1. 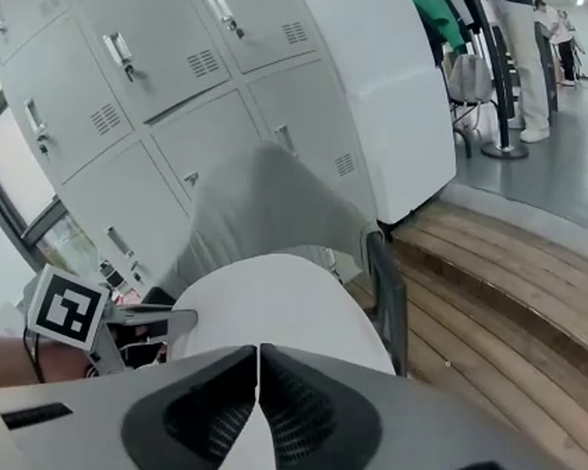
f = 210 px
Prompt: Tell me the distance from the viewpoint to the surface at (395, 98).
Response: 63.1 cm

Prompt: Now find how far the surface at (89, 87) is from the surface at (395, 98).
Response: 90.5 cm

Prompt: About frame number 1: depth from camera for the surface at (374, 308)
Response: 42.3 cm

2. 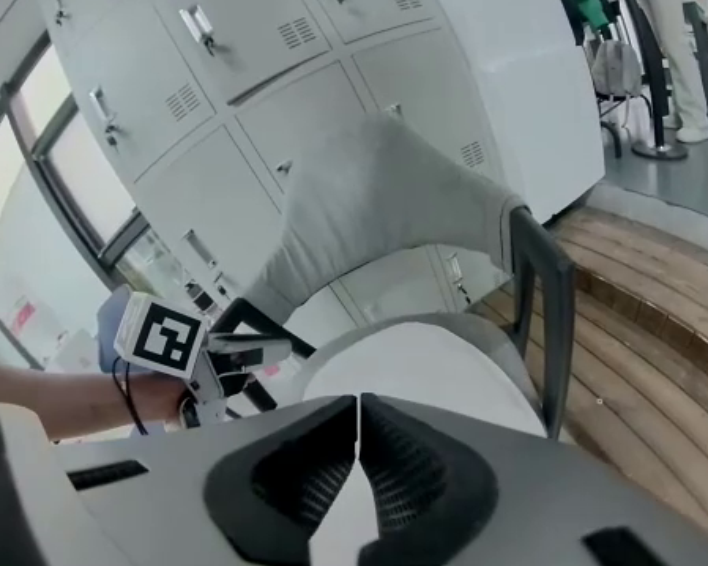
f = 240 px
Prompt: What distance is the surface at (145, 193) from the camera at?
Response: 44.5 cm

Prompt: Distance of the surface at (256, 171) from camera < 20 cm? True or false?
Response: False

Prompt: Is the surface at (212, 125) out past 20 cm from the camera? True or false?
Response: True

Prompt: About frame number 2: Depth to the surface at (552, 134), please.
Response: 51.5 cm

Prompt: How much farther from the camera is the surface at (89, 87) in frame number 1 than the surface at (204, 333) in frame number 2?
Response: 10.4 cm

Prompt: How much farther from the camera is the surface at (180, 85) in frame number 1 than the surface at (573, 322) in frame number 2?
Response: 27.6 cm

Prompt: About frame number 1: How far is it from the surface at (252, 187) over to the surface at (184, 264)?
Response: 25.9 cm

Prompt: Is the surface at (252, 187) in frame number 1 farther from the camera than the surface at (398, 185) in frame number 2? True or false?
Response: True

